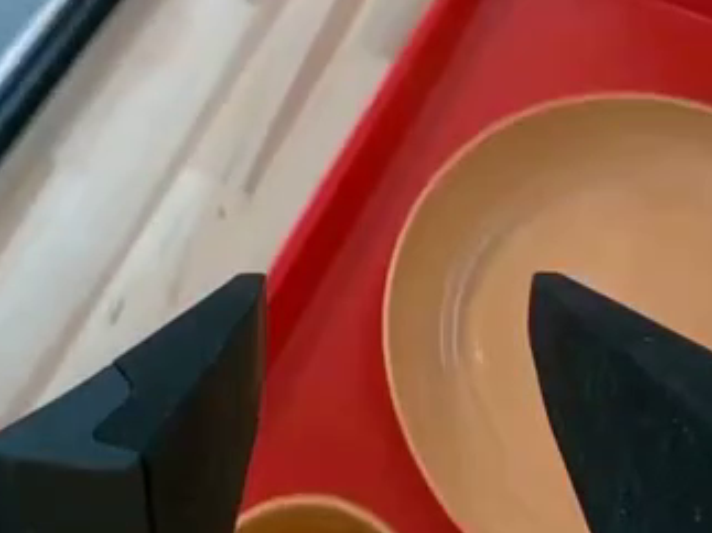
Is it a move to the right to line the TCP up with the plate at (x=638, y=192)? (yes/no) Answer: Yes
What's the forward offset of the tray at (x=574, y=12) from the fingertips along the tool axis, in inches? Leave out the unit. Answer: 13.9
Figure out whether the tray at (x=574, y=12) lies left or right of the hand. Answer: right
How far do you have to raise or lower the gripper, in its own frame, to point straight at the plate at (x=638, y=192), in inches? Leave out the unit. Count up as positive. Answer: -3.1
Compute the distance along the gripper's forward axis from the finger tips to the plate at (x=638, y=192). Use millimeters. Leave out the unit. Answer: 261
